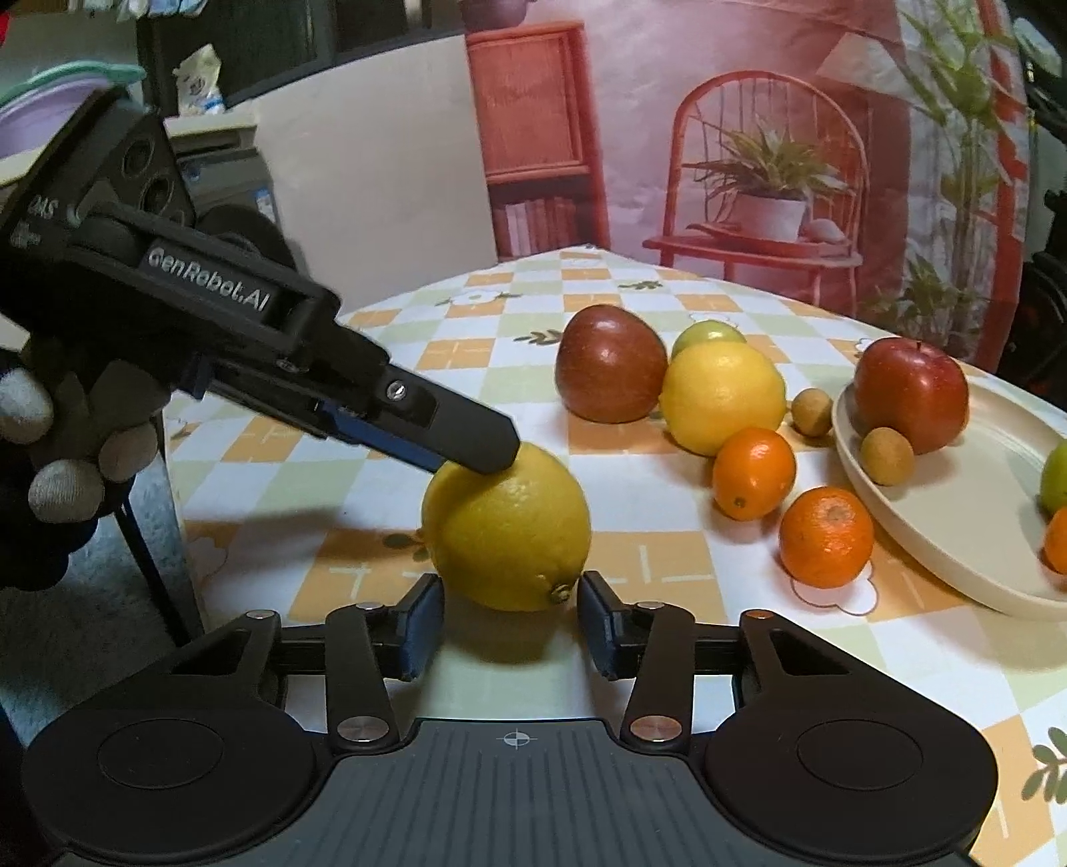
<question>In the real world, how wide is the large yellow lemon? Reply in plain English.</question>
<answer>About 1.9 inches across.</answer>
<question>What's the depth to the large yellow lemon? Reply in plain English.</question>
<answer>Looks like 5.2 inches.</answer>
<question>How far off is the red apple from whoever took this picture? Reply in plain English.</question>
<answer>Roughly 9.3 inches from the viewpoint.</answer>
